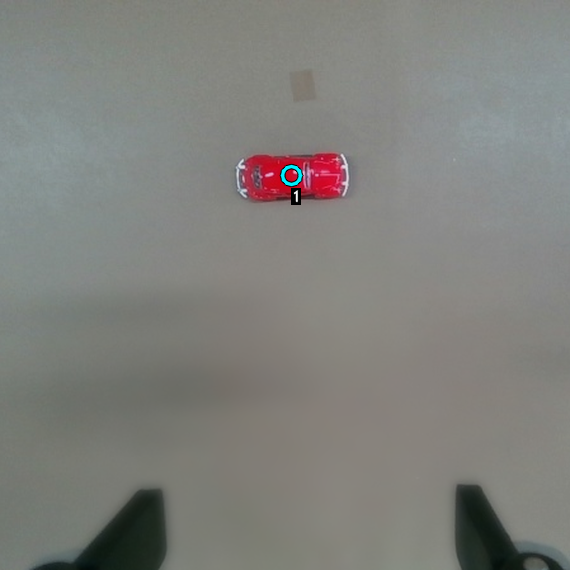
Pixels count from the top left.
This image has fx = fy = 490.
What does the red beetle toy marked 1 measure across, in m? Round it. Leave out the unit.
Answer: 0.04
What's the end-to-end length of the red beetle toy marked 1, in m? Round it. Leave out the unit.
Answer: 0.12
